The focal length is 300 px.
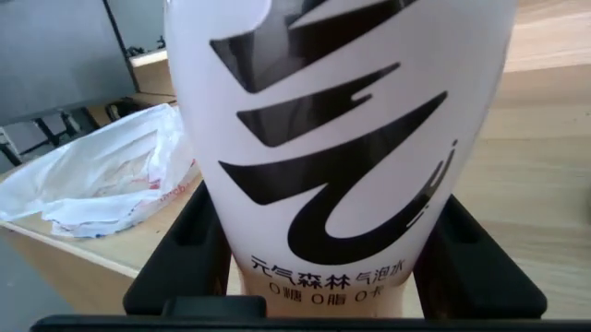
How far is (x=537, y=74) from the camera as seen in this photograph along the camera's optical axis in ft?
1.48

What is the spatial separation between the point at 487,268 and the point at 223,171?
0.218 ft

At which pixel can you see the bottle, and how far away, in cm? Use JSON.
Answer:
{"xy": [342, 138], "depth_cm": 5.5}

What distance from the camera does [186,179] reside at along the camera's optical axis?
465 millimetres

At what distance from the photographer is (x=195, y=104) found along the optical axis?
0.198 feet

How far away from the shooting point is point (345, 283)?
0.08 m

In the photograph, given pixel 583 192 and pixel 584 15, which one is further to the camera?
pixel 584 15

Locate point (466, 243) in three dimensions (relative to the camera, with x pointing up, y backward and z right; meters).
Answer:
(-0.021, -0.078, 0.045)

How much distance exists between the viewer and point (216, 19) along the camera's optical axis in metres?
0.05

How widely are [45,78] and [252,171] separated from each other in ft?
3.44

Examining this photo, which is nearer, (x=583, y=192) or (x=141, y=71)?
(x=583, y=192)

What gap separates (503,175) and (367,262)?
30.7 centimetres

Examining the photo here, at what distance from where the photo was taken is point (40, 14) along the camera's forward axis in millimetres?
718

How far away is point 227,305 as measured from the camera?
2.37 inches

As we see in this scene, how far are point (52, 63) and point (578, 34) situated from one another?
1.11m

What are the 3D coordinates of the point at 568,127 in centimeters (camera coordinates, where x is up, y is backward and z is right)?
(4.3, -33.9, 31.5)

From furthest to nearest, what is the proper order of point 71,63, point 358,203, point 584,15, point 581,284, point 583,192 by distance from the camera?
point 71,63 → point 584,15 → point 583,192 → point 581,284 → point 358,203

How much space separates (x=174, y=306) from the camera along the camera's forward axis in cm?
6.0
